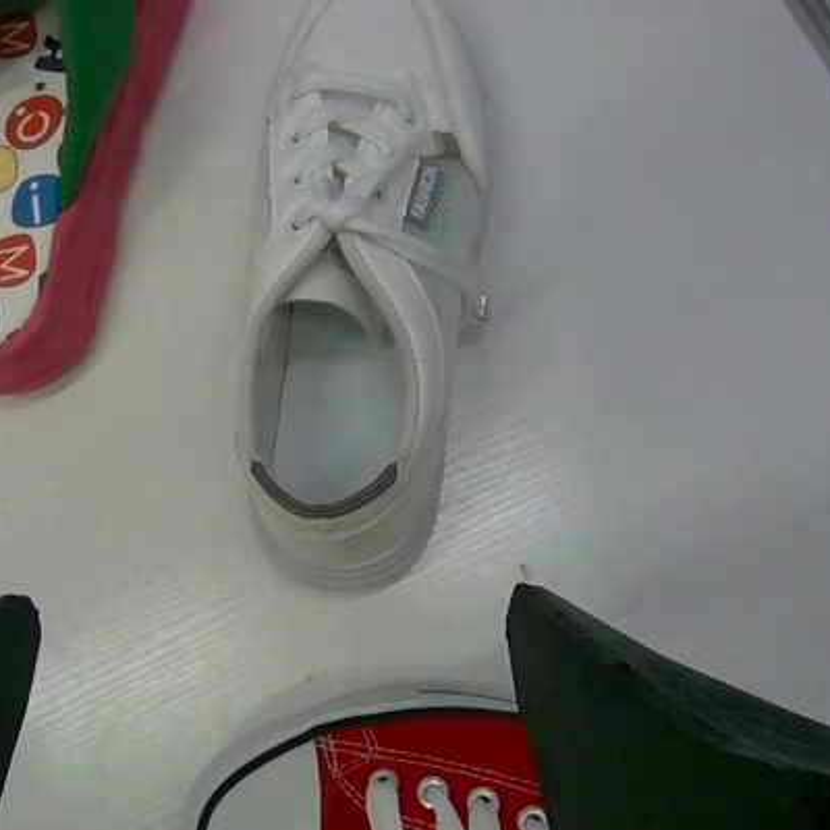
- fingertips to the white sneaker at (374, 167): 0.185 m
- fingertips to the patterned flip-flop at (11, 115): 0.277 m
